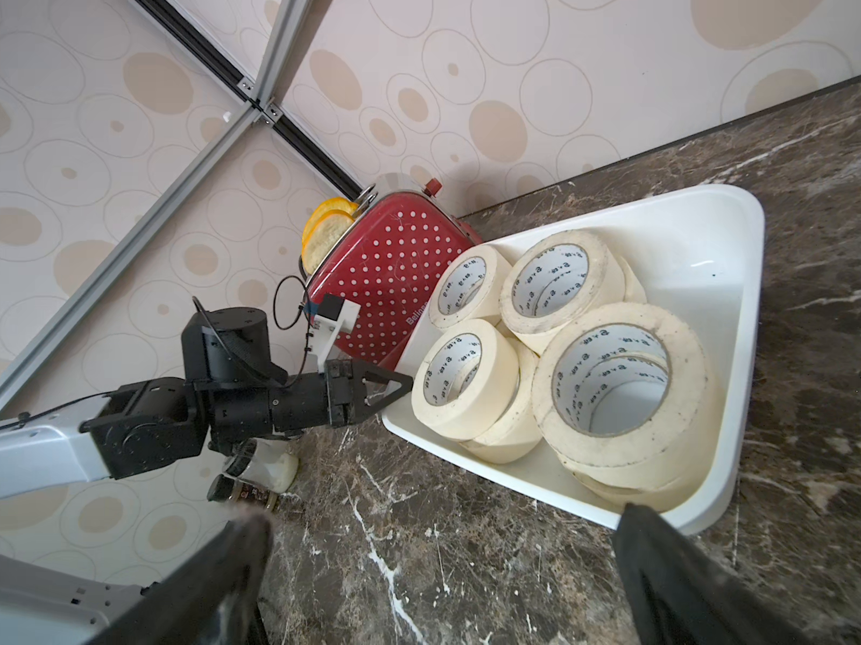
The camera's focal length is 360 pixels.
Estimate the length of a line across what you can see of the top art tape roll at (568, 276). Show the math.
True size ≈ 11.0 cm
Edges: (502, 317), (616, 258)
Size in pixels = √((616 - 502)² + (317 - 258)²) = 128 px
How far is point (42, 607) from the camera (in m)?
0.361
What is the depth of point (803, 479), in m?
0.212
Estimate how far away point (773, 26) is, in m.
0.348
